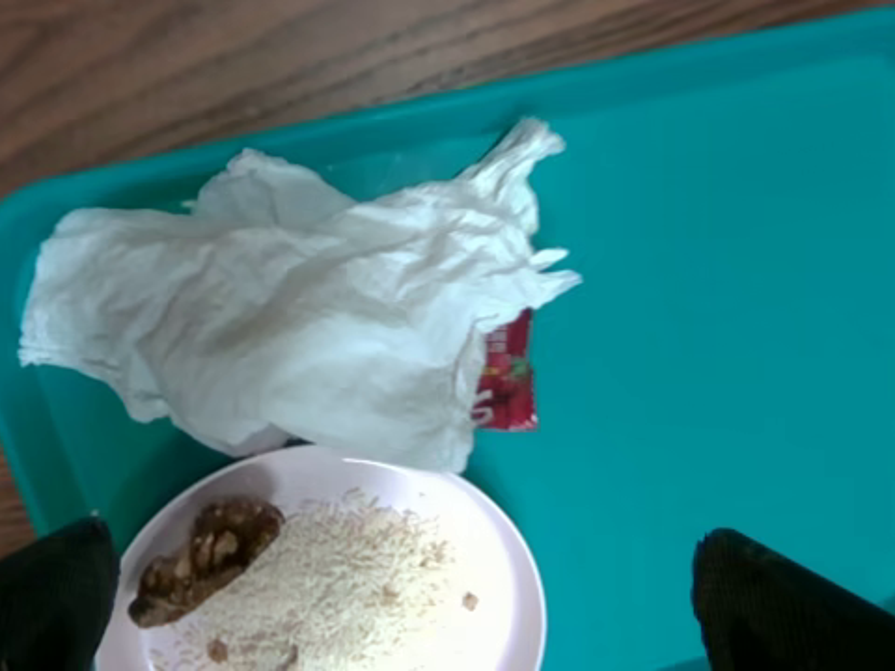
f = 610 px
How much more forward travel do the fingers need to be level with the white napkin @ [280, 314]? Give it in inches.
4.1 in

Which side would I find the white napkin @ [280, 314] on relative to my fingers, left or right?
left

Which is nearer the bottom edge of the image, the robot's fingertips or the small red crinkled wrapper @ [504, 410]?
the robot's fingertips

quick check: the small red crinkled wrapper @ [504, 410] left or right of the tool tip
right

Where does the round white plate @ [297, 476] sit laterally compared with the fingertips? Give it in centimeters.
left by 4.7 cm

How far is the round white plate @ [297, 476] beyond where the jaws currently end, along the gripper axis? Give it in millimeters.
129 mm

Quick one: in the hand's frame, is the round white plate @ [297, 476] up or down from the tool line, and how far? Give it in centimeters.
down by 8.9 cm

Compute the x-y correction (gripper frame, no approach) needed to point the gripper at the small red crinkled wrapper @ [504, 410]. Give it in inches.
right by 1.4 in, down by 2.0 in

